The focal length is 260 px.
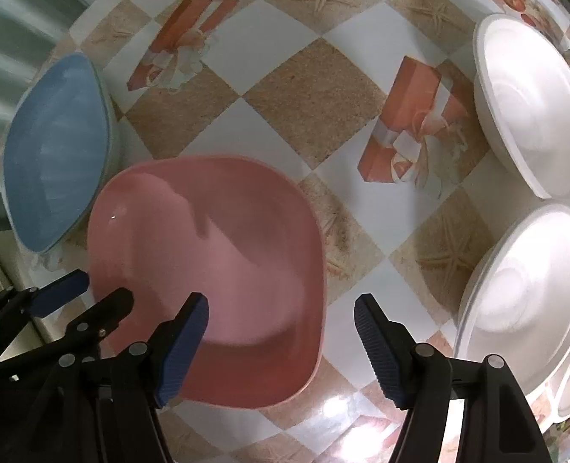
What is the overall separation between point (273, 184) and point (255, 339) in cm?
9.1

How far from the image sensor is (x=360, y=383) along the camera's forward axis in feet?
0.469

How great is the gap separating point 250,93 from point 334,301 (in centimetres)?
12.9

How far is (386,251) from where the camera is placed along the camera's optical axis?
13.7cm

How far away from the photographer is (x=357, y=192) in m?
0.136

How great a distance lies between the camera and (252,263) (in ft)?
0.471

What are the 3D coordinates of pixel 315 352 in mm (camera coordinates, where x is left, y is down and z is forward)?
(-16, 61, 120)

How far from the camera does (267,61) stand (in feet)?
0.442

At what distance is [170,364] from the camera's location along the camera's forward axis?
0.073 m

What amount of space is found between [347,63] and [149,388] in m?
0.181

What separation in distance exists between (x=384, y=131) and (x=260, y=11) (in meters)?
0.119

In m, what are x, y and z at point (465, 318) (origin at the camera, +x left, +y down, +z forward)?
(-0.081, 0.039, 0.093)

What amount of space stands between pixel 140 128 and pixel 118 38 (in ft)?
0.343

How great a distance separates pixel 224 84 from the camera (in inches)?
5.45

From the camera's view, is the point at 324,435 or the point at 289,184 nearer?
the point at 289,184

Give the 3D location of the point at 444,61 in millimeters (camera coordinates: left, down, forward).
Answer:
(-107, -112, 123)

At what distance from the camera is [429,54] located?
0.124 metres

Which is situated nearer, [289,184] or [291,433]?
[289,184]

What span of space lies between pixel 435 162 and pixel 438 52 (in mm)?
82

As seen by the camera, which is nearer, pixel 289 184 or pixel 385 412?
pixel 289 184

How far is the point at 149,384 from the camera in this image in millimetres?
63
